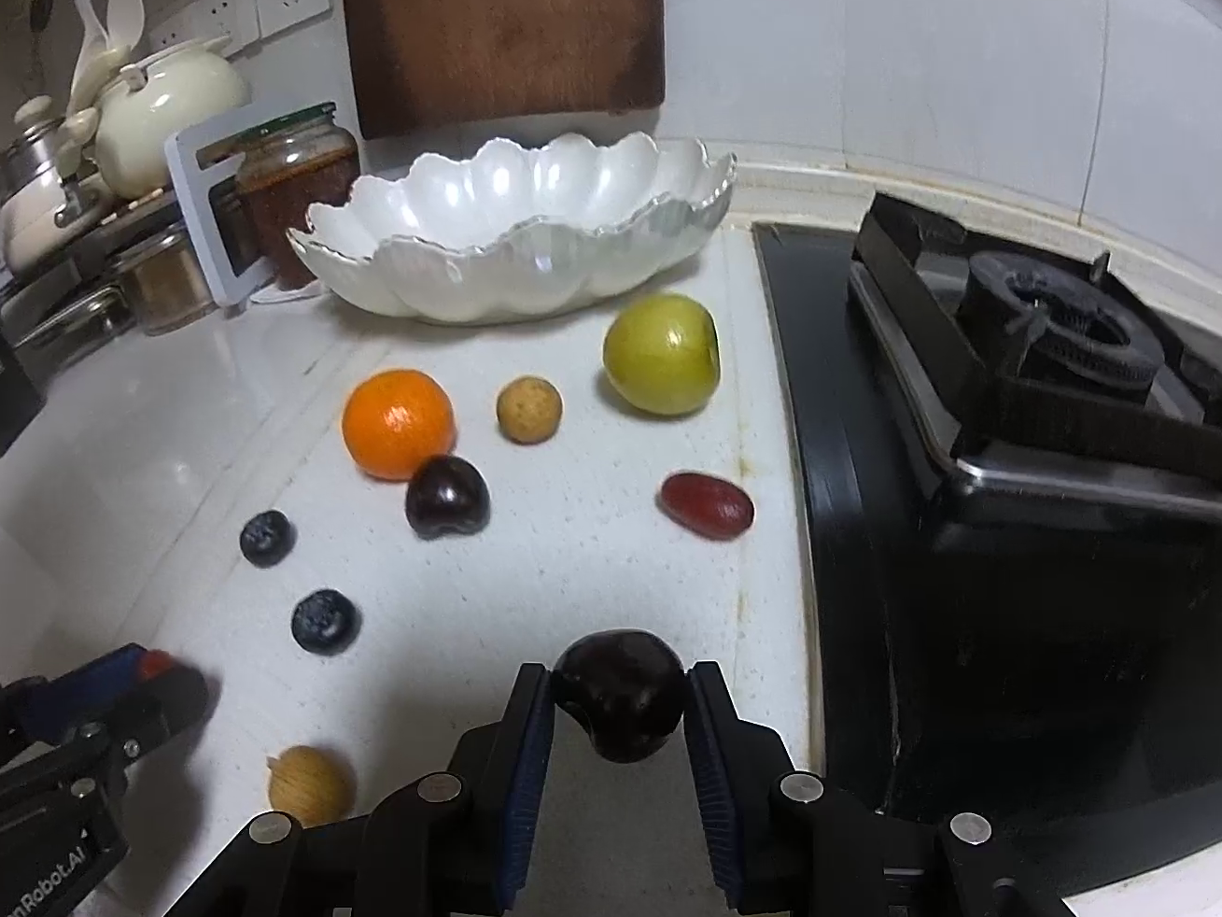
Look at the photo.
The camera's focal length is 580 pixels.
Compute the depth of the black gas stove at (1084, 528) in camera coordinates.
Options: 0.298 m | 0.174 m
0.174 m
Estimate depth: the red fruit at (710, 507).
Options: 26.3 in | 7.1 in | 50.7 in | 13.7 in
7.1 in
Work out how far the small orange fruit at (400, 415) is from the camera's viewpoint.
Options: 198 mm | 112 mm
198 mm
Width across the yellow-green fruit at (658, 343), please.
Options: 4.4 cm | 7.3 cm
4.4 cm
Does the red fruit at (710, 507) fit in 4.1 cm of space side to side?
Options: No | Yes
Yes
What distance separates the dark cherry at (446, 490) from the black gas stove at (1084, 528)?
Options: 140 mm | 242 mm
242 mm
